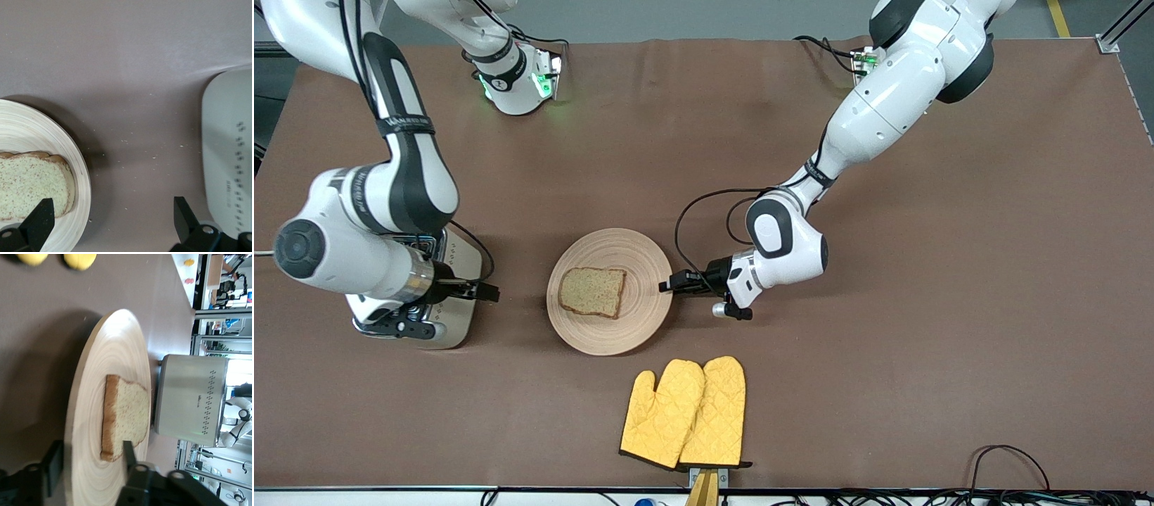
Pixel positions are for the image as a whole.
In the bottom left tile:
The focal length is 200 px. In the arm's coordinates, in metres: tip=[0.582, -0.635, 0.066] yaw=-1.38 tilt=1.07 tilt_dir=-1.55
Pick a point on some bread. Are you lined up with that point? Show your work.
Bread: at (127, 413)
Spot straight below the gripper: (32, 439)
Offset right in the picture: about 0.140 m
Offset up in the picture: about -0.017 m (measured parallel to the ground, though from here the point appears above the landing spot)
Picture right, in the arm's axes = (cos(yaw), sin(yaw)) = (cos(-1.38), sin(-1.38)) = (0.190, -0.982)
Picture up, in the arm's axes = (-sin(yaw), cos(yaw)) = (0.982, 0.190)
Move = offset right * picture right + offset up * picture up = 0.140 * (0.190, -0.982) + (-0.017) * (0.982, 0.190) = (0.010, -0.141) m
Goal = tip + move = (0.582, -0.635) + (0.010, -0.141) = (0.592, -0.776) m
Distance to move = sqrt(0.010^2 + (-0.141)^2) = 0.141 m
Lined up (within 0.02 m)? 0.141 >= 0.02, so no
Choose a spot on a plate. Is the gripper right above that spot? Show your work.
Plate: at (93, 385)
Spot straight below the gripper: (32, 439)
Offset right in the picture: about 0.074 m
Offset up in the picture: about 0.040 m
Picture right, in the arm's axes = (cos(yaw), sin(yaw)) = (cos(-1.38), sin(-1.38)) = (0.190, -0.982)
Picture up, in the arm's axes = (-sin(yaw), cos(yaw)) = (0.982, 0.190)
Move = offset right * picture right + offset up * picture up = 0.074 * (0.190, -0.982) + 0.040 * (0.982, 0.190) = (0.053, -0.065) m
Goal = tip + move = (0.582, -0.635) + (0.053, -0.065) = (0.635, -0.700) m
Distance to move = sqrt(0.053^2 + (-0.065)^2) = 0.084 m
Lined up (within 0.02 m)? 0.084 >= 0.02, so no
